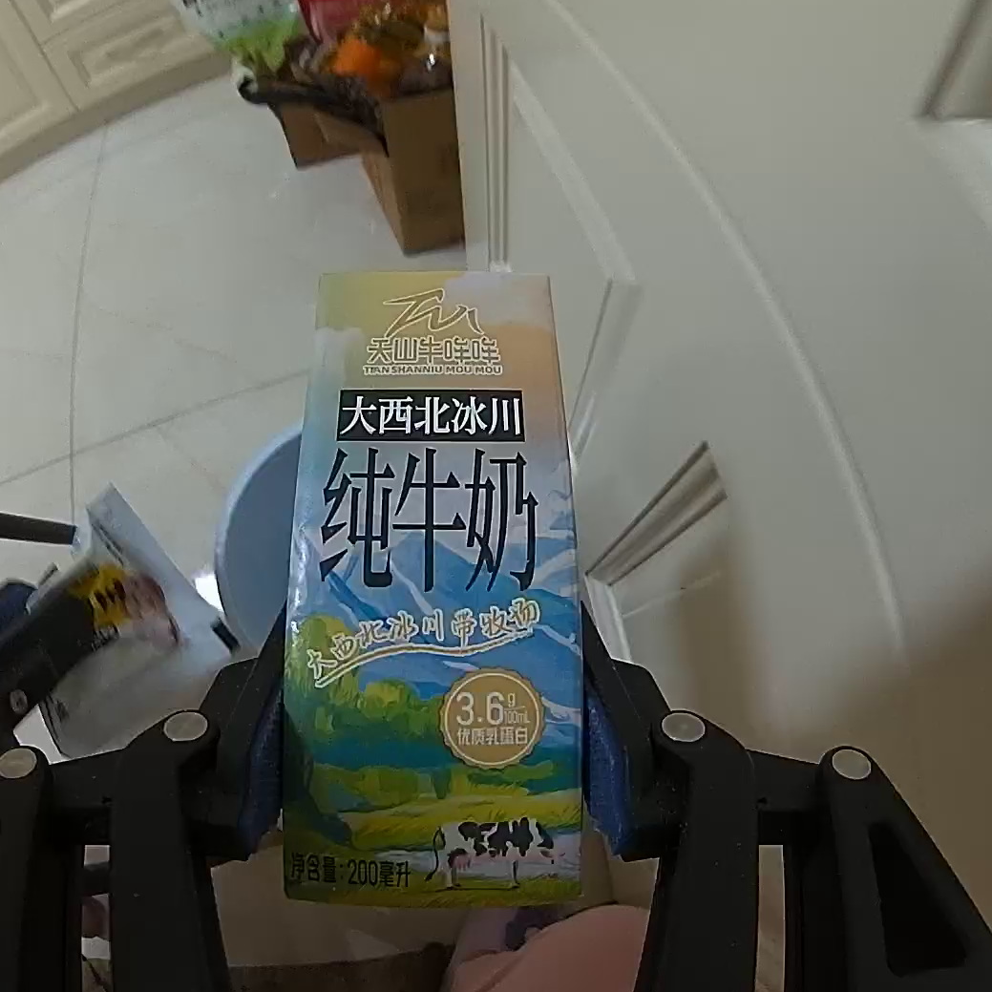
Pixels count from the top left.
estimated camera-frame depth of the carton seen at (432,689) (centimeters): 8.9
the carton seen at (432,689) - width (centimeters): 4.8
